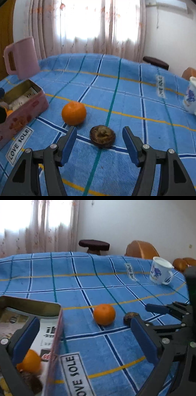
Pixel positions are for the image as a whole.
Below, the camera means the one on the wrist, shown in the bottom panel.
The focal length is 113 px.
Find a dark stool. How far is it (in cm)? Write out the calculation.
Location: (93, 246)
Endpoints: (78, 243), (109, 249)
Size in the image = √((109 - 78)² + (249 - 243)²) = 32 px
Actual size ≈ 59.1 cm
Depth = focal length × actual size / size in the image = 113 × 59.1 / 32 = 208.7 cm
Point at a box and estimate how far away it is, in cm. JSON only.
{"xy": [28, 305], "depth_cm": 20.7}
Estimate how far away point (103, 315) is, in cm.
21.0
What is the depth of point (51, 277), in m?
0.366
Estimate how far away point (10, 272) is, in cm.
34.2
